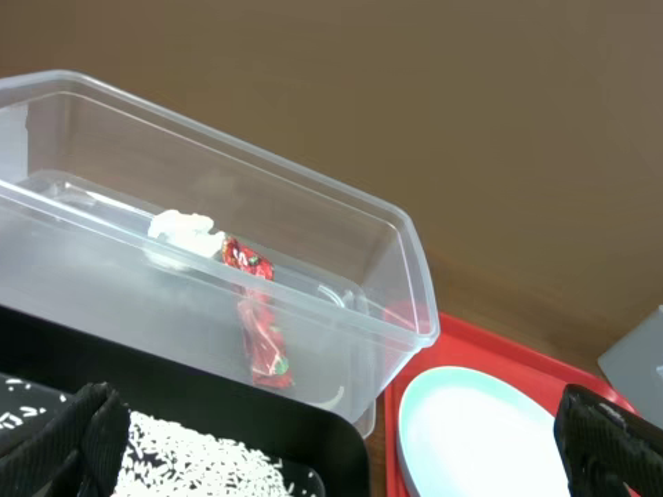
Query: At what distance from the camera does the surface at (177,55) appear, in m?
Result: Estimated at 0.541 metres.
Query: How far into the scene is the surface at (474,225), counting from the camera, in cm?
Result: 62.6 centimetres from the camera.
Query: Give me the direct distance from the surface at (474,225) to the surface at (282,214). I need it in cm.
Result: Straight line: 32.6 centimetres.
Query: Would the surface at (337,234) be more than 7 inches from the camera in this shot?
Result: Yes.
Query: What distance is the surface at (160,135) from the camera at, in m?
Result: 0.379 metres.
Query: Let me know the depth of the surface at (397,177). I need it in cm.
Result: 59.8 centimetres, roughly.
